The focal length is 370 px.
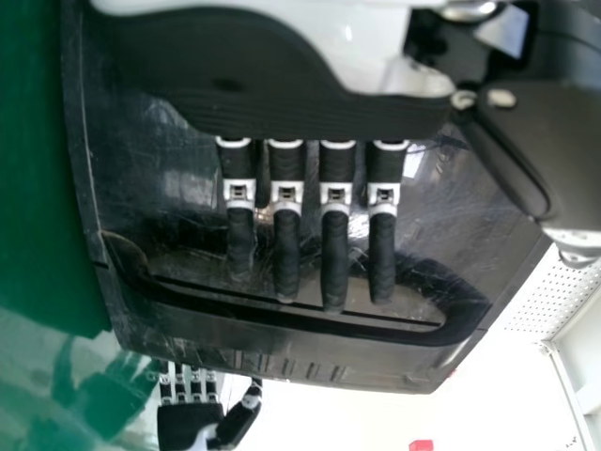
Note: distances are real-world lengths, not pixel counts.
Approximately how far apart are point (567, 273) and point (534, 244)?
0.696 m

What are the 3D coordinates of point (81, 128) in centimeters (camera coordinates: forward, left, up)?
(15.0, 10.6, 4.1)

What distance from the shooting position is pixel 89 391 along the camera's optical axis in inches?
8.83

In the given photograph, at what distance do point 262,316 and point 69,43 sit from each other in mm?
150

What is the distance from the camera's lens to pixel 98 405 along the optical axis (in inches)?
9.34

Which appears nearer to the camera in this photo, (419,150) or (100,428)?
(419,150)

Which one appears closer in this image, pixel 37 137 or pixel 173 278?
pixel 37 137

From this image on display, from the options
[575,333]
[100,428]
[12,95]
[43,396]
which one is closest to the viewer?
[12,95]

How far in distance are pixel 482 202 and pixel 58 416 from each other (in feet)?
0.911

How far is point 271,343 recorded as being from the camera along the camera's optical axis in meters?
0.170

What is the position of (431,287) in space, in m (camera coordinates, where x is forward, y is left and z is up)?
(0.200, -0.070, -0.040)

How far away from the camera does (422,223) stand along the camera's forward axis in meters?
0.176

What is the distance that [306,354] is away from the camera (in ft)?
0.572

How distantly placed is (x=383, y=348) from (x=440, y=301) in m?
0.056

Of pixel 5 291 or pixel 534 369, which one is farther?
pixel 534 369

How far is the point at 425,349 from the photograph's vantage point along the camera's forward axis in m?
0.172

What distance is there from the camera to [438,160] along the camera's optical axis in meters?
0.157

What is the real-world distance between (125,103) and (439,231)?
0.159m

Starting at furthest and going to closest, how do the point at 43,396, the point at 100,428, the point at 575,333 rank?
1. the point at 575,333
2. the point at 100,428
3. the point at 43,396

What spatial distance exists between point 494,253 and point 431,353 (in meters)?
0.064

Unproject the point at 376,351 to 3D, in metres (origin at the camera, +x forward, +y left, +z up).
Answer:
(0.172, -0.033, -0.066)

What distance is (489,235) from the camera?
7.04 inches

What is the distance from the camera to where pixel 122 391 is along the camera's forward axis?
0.286 metres
